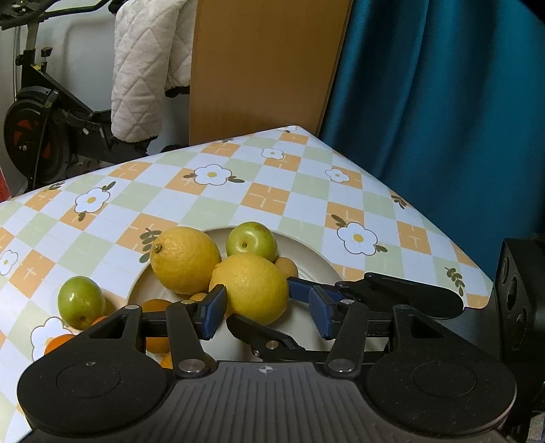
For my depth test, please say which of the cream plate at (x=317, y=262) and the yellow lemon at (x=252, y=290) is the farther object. The cream plate
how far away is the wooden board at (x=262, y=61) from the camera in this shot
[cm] 45.1 cm
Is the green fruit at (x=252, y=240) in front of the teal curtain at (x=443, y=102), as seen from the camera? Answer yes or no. Yes
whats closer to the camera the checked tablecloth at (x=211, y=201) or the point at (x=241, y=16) The checked tablecloth at (x=211, y=201)
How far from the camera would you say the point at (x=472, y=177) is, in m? 0.330 m
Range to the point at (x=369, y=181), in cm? 41.5 cm
